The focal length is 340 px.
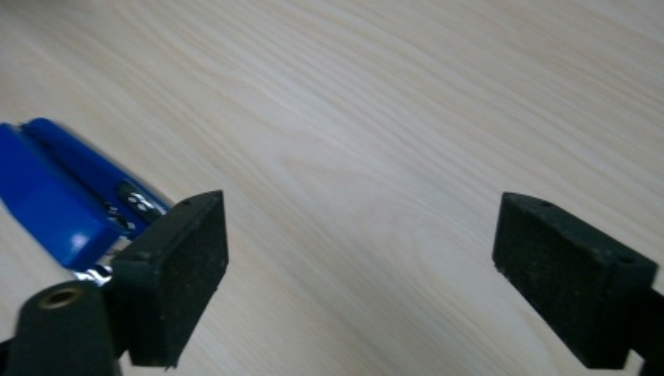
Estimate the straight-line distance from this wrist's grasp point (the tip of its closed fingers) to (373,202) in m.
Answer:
0.088

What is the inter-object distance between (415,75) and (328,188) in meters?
0.101

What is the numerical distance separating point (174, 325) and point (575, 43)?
11.66 inches

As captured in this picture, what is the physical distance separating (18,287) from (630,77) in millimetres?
397

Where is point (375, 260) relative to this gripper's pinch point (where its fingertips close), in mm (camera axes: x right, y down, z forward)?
(15, 34, 74)

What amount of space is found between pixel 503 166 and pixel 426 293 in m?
0.091

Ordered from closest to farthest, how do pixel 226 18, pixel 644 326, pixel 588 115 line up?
pixel 644 326 → pixel 588 115 → pixel 226 18

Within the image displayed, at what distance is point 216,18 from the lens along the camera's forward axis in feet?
0.841

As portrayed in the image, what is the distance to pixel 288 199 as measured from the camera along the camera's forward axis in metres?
0.201

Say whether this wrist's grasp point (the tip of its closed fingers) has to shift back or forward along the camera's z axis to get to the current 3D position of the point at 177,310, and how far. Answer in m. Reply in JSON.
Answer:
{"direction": "back", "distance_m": 0.042}

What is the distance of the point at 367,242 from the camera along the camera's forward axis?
191mm

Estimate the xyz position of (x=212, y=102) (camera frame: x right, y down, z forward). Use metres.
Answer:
(-0.080, -0.057, 0.228)

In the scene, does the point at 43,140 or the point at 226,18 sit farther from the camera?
the point at 226,18

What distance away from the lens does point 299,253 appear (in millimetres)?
189

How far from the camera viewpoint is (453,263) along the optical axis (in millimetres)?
185

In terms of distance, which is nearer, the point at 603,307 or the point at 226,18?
the point at 603,307

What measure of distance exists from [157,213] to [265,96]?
101mm

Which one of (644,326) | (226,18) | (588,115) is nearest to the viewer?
(644,326)

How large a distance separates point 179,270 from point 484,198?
177 mm

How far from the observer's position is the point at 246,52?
24.3 centimetres

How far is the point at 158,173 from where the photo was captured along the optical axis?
0.688 ft

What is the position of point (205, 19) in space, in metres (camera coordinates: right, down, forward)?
(-0.095, -0.127, 0.256)

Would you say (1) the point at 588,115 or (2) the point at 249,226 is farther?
(1) the point at 588,115

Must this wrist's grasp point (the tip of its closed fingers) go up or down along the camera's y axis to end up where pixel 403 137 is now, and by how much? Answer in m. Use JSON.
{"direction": "up", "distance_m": 0.038}

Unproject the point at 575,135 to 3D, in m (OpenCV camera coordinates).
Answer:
(0.153, -0.033, 0.212)

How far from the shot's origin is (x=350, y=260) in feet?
0.614

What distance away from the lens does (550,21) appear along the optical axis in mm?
247
